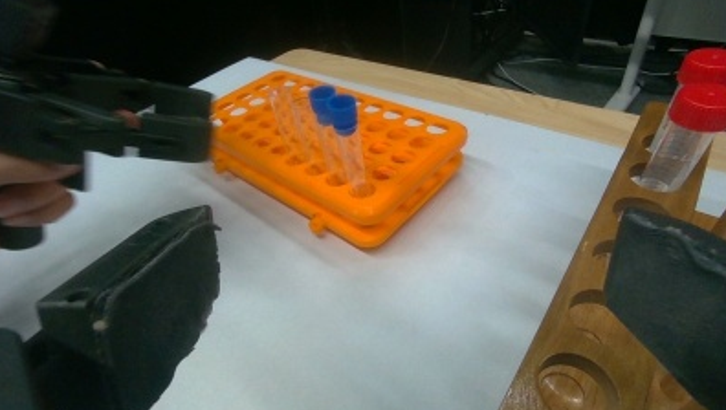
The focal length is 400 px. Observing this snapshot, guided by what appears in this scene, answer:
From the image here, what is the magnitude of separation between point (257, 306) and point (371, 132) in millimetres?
156

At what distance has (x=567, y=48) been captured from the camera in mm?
1530

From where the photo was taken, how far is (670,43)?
1674mm

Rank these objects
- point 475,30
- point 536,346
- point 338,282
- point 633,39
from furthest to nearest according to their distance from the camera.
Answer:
point 633,39, point 475,30, point 338,282, point 536,346

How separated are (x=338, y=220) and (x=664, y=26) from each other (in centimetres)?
160.2

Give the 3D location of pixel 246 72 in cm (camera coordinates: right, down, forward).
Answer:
(-16.9, -19.3, 57.8)

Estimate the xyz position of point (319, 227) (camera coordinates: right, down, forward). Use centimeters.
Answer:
(-3.1, 1.7, 29.4)

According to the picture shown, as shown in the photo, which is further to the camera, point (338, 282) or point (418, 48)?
point (418, 48)

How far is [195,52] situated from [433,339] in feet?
4.02

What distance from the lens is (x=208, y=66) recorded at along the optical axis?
1250 millimetres

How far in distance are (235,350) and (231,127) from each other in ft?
0.66

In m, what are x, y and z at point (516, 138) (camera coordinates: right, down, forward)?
(0.143, -0.062, 0.367)

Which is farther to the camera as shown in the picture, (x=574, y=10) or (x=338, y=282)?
(x=574, y=10)

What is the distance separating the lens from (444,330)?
23.6cm

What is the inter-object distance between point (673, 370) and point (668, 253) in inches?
0.84

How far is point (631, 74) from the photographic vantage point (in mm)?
1418

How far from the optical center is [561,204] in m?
0.30

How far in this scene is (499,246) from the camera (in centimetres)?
27.7

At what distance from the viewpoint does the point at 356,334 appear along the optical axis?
24.2cm

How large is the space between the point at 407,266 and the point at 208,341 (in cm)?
13.7

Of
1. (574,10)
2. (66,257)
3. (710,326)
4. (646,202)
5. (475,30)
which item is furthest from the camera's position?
(475,30)

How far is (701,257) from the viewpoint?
6.4cm

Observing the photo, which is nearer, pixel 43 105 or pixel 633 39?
pixel 43 105
